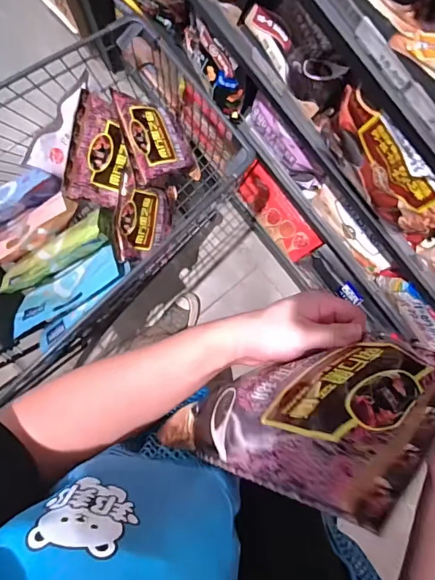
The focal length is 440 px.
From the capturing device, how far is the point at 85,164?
36.03 inches

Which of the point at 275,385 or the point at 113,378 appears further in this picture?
the point at 113,378

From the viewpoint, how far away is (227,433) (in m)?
0.356

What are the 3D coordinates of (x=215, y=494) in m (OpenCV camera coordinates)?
(-0.001, 0.139, 0.301)

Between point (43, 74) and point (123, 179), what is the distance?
0.731 ft

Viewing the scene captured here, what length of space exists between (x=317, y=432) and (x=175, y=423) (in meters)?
0.170

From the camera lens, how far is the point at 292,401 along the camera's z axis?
1.114 feet

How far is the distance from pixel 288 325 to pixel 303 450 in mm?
133

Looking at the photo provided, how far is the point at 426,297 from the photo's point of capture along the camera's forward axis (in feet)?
2.812

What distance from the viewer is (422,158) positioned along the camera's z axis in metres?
0.591

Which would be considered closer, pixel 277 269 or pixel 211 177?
pixel 211 177

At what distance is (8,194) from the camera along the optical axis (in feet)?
3.025

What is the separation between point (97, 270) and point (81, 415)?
1.742ft

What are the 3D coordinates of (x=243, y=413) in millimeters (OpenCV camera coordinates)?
(21, 100, 359)

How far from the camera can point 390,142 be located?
62.4 cm

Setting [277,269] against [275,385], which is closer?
[275,385]

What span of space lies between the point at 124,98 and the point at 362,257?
610 mm

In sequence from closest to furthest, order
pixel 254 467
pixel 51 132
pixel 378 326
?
pixel 254 467
pixel 51 132
pixel 378 326

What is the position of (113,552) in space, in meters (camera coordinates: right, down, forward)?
(-0.050, 0.126, 0.213)

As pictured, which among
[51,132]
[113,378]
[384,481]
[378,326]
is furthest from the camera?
[378,326]

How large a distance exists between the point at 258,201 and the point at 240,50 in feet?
1.641

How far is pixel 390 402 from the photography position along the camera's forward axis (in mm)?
310

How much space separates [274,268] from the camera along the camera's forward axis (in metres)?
1.473
